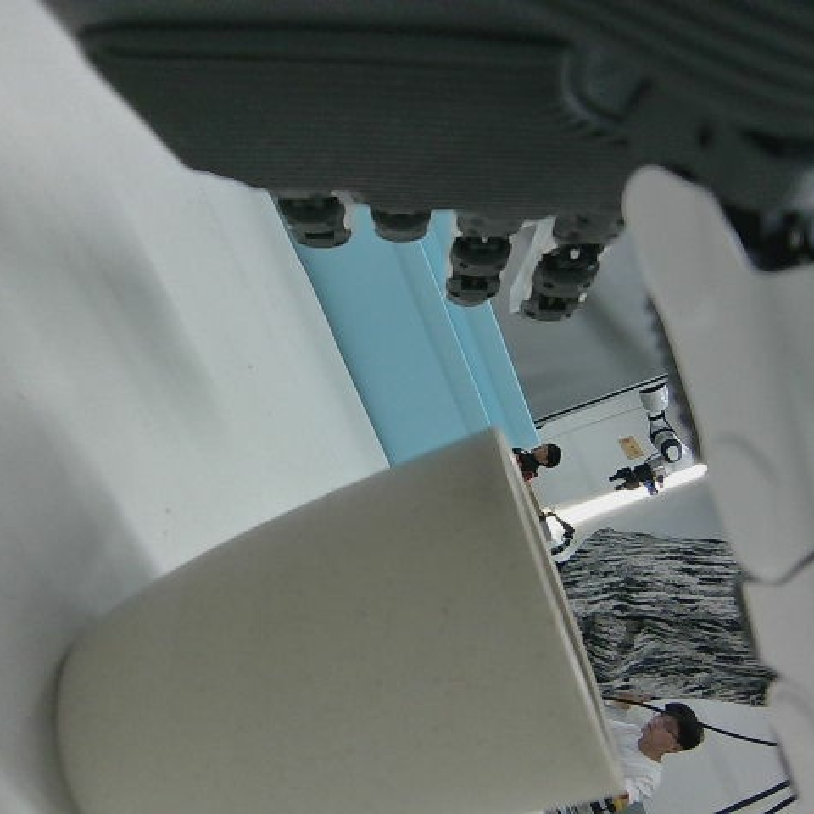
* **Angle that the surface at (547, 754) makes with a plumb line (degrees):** 3
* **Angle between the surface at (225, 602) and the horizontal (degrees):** 84
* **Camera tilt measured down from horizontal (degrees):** 8
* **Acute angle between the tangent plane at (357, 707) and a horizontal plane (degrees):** 86
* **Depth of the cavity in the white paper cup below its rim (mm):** 99
